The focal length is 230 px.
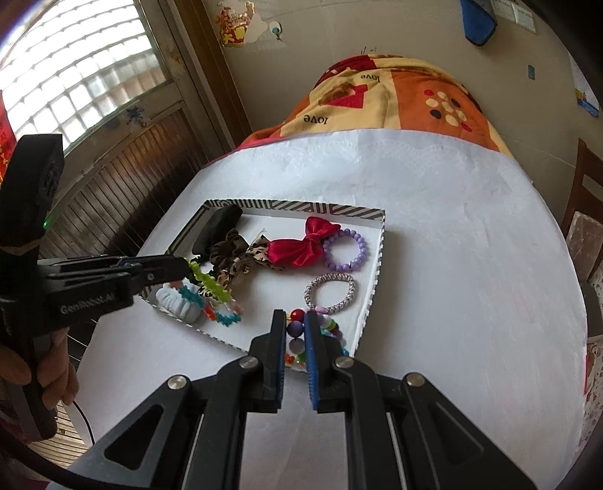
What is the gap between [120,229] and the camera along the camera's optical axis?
1.573ft

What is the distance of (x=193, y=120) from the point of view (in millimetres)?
608

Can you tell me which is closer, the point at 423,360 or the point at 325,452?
the point at 325,452

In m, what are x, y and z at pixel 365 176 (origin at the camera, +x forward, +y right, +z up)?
(0.361, 0.125, 0.137)

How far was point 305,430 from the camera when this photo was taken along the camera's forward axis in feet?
0.61

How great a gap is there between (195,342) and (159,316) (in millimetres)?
95

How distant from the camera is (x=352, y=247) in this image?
310 mm

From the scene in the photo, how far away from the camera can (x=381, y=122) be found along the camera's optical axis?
37.3 cm

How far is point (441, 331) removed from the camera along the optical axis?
0.21 metres

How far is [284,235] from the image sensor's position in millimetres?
355

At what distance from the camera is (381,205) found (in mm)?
342

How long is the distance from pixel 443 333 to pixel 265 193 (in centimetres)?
37.3

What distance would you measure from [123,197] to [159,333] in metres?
0.40

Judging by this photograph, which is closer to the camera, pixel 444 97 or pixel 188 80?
pixel 444 97

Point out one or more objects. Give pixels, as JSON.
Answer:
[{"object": "multicolour round-bead bracelet", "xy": [295, 328]}, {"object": "striped-rim white tray", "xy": [377, 258]}]

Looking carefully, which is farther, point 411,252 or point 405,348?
point 411,252

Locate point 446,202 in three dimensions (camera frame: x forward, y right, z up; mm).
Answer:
(306, 252, 89)

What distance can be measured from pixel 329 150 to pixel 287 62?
44.8 cm
